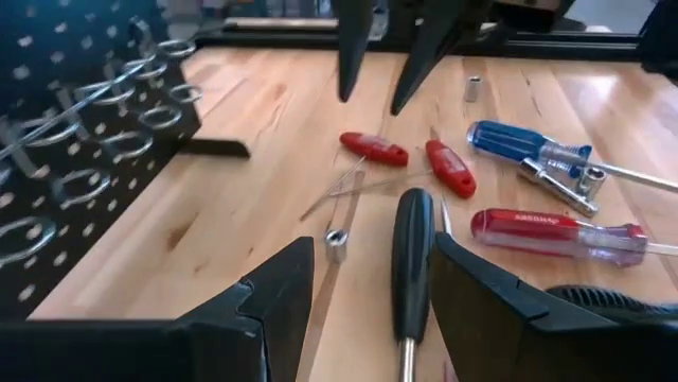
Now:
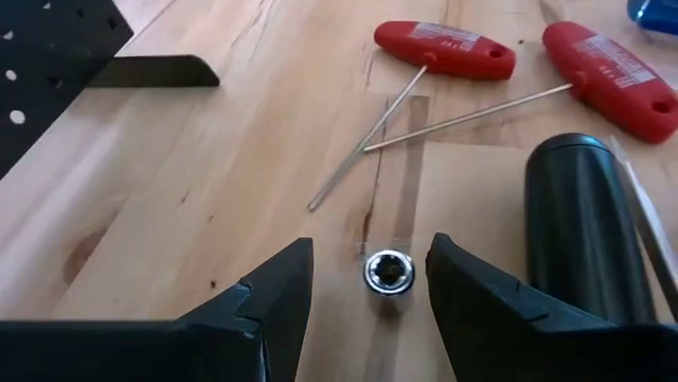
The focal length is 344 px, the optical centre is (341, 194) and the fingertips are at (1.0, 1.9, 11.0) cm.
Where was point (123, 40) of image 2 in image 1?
[196, 129]
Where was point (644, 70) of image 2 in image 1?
[461, 165]
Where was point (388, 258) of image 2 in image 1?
[338, 233]
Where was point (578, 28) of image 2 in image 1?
[439, 144]
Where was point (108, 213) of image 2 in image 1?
[190, 218]
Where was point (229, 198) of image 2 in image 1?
[257, 214]
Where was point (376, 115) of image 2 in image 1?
[337, 178]
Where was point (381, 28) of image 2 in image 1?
[343, 135]
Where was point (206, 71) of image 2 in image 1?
[243, 149]
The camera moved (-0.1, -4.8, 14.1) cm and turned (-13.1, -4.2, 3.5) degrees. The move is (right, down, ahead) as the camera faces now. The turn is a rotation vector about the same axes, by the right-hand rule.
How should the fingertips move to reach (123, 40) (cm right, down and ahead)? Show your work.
Same point in image 1: (196, 129)
Lens distortion: small
Corrected for the turn = (196, 129) rotated by (13.1, 4.2, -3.5) degrees = (210, 55)
Shift in x = 210 - 123 = 87 px
Pixels from centre = 210 - 341 = -131 px
Depth = (focal length * move right - pixels from centre * move ahead) / shift = (344 * (-0.1) - (-131) * 14.1) / 87 = (-34.4 - (-1847.1)) / 87 = 1812.7 / 87 = 20.8 cm
Right of the camera ≈ -13.3 cm
Down from the camera ≈ -9.4 cm
From the fingertips = (right, down, depth) - fingertips = (-13.3, -9.4, 20.8) - (1.0, 1.9, 11.0) = (-14.3, -11.3, 9.8) cm
If I closed now, would that point be between the fingertips? no
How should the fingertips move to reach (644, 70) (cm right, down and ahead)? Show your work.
Same point in image 1: (461, 165)
Lens distortion: small
Corrected for the turn = (461, 165) rotated by (13.1, 4.2, -3.5) degrees = (492, 72)
Shift in x = 492 - 644 = -152 px
Pixels from centre = 492 - 341 = 151 px
Depth = (focal length * move right - pixels from centre * move ahead) / shift = (344 * (-0.1) - 151 * 14.1) / (-152) = (-34.4 - 2129.1) / (-152) = -2163.5 / (-152) = 14.2 cm
Right of the camera ≈ 12.7 cm
Down from the camera ≈ -5.2 cm
From the fingertips = (right, down, depth) - fingertips = (12.7, -5.2, 14.2) - (1.0, 1.9, 11.0) = (11.7, -7.1, 3.2) cm
If I closed now, would that point be between the fingertips? no
